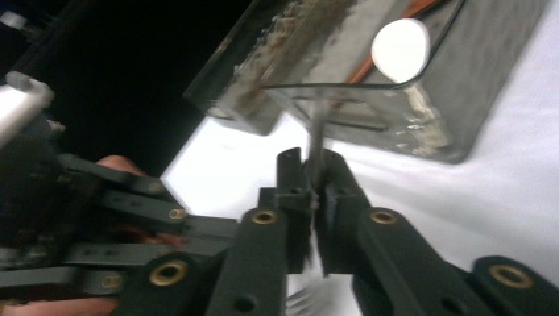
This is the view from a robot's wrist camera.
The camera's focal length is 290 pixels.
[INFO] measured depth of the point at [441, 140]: 160 mm
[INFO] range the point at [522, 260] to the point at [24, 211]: 233 mm
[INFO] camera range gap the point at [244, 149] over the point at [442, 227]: 213 mm
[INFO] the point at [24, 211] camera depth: 134 mm
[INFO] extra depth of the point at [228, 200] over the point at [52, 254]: 204 mm
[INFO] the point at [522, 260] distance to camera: 130 mm
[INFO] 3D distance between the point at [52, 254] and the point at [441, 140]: 202 mm
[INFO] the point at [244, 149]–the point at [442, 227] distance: 258 mm
